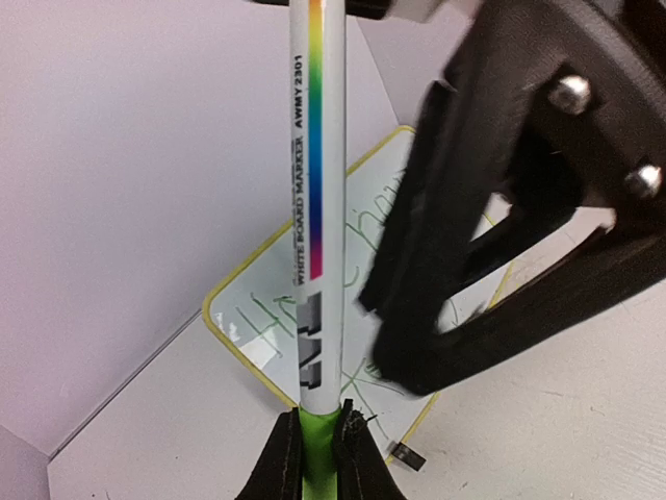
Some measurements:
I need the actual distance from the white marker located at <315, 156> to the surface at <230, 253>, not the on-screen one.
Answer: A string stretched from the white marker located at <315, 156> to the surface at <230, 253> would measure 0.653 m.
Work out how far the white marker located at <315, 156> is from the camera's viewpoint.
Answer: From the viewpoint of this photo, the white marker located at <315, 156> is 0.062 m away.
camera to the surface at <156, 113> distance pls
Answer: Along the camera's viewing axis, the surface at <156, 113> is 0.542 m out.
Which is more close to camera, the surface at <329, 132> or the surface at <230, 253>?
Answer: Looking at the surface at <329, 132> and the surface at <230, 253>, the camera sits closer to the surface at <329, 132>.
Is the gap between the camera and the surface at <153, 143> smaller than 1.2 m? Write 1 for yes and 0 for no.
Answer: 1
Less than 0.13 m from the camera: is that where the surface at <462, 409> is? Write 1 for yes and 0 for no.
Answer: 0
